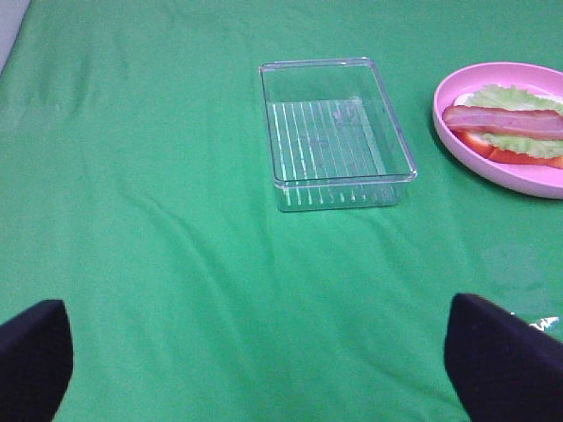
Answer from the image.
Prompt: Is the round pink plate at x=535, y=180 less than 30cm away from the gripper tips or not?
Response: no

